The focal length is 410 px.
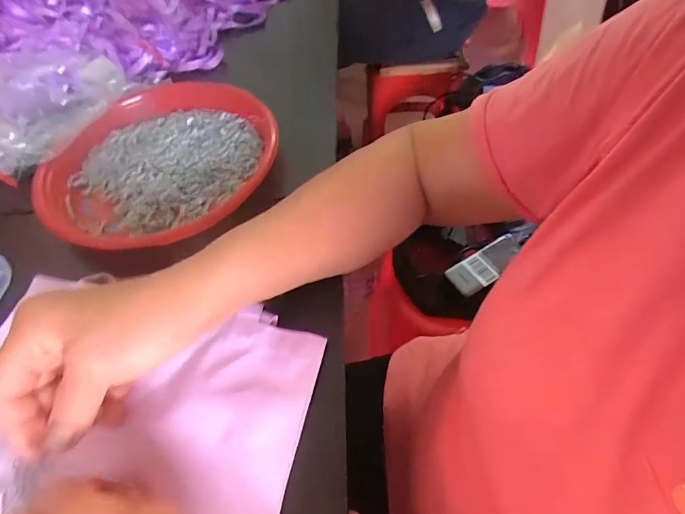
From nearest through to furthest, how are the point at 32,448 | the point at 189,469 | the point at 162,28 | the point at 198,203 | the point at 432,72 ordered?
the point at 32,448 → the point at 189,469 → the point at 198,203 → the point at 162,28 → the point at 432,72

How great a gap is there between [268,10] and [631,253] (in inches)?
23.56

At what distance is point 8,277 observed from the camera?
0.362 meters

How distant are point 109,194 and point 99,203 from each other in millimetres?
15

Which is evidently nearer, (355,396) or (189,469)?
(189,469)

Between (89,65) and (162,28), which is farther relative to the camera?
(162,28)

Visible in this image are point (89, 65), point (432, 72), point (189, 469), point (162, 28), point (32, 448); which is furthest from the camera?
point (432, 72)

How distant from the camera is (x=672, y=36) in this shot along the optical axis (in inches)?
7.27

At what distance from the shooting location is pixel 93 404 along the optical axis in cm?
22.0

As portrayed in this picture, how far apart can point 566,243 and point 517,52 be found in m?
1.995

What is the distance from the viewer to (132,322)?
0.225 metres

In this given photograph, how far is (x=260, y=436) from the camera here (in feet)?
0.874

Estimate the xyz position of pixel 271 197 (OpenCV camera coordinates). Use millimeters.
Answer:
(-122, -103, 706)

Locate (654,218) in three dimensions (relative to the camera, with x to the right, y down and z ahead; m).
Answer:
(0.140, -0.017, 0.184)

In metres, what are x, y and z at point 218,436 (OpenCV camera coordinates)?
(-0.081, 0.117, 0.267)

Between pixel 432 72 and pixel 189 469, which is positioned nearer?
pixel 189 469

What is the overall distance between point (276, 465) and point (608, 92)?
0.283m

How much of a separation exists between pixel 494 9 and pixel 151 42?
1.581m

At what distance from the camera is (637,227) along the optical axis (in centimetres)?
19.0

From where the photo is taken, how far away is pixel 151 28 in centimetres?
51.9

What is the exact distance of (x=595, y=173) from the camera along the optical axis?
0.695 ft

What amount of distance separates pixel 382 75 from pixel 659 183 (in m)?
0.923

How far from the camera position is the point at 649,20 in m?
0.198
